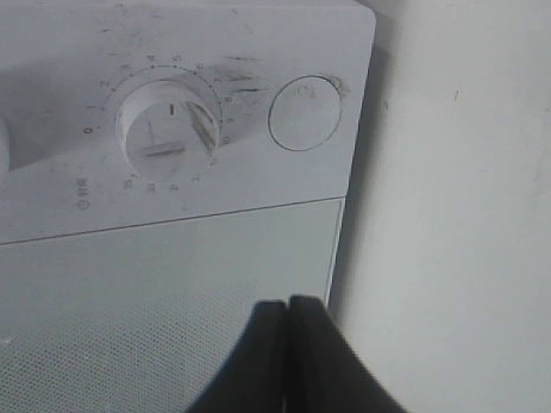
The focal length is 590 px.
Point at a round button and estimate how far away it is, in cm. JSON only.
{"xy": [304, 112], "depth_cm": 25.8}
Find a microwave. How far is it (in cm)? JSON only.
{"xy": [143, 258], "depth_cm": 26.3}
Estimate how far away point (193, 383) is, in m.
0.313
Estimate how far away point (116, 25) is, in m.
0.211
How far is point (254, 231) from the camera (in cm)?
28.0
